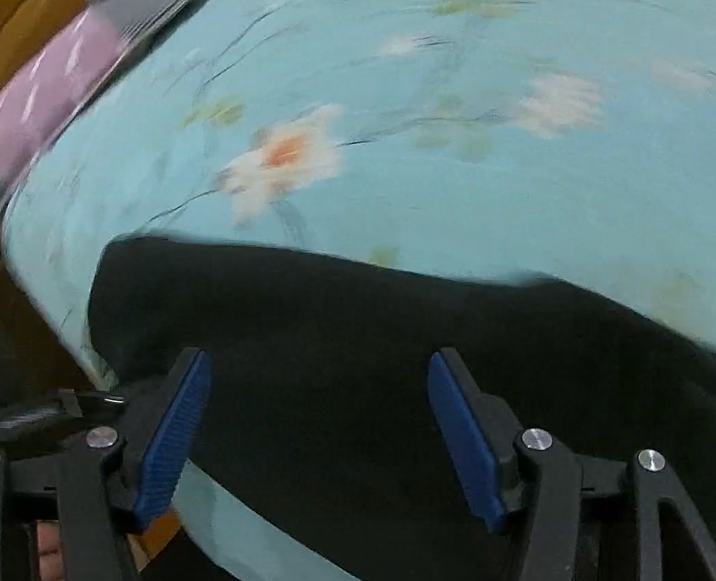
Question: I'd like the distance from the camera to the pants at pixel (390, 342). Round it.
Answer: around 20cm

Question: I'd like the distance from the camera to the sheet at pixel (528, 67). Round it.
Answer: around 24cm

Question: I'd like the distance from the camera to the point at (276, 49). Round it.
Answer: around 36cm

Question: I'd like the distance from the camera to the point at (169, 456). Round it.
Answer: around 8cm

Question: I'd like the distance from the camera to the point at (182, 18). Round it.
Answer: around 51cm

